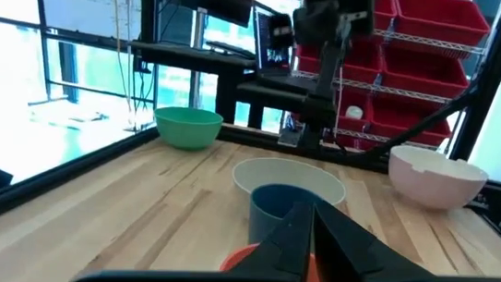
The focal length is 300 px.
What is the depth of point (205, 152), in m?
0.676
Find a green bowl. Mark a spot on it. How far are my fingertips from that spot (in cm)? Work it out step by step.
Where the fingertips would meet: at (309, 218), depth ~ 11.0 cm
Green bowl: at (189, 126), depth ~ 62.8 cm
Forward = object depth - fingertip depth = 62.8 - 11.0 = 51.8 cm
Right of the fingertips ~ -20.3 cm
Down from the fingertips ~ -10.2 cm
Distance = sqrt(forward**2 + right**2 + down**2) = sqrt(51.8**2 + (-20.3)**2 + (-10.2)**2) = 56.6 cm
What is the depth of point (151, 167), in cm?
55.3
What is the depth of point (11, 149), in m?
2.368
